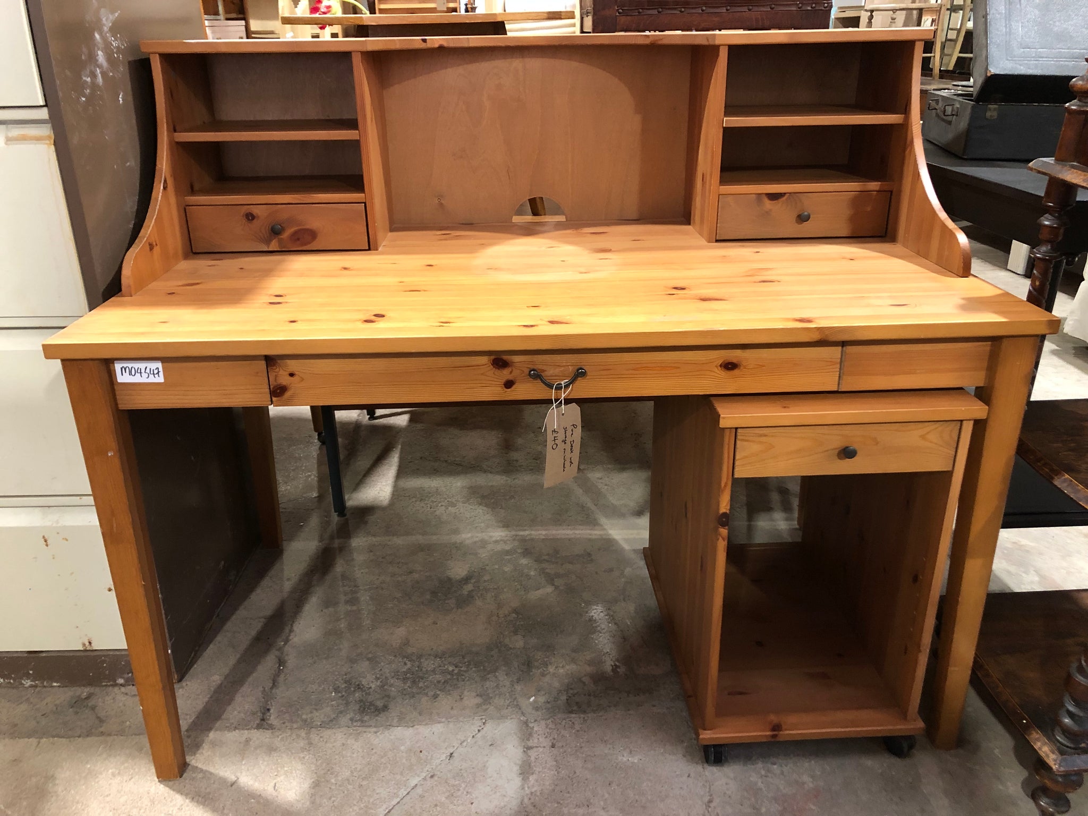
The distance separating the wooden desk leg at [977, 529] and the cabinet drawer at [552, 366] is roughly 0.71 meters.
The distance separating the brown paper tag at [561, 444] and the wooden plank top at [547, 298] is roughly 0.22 meters.
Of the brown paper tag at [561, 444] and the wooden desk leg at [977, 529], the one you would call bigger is the wooden desk leg.
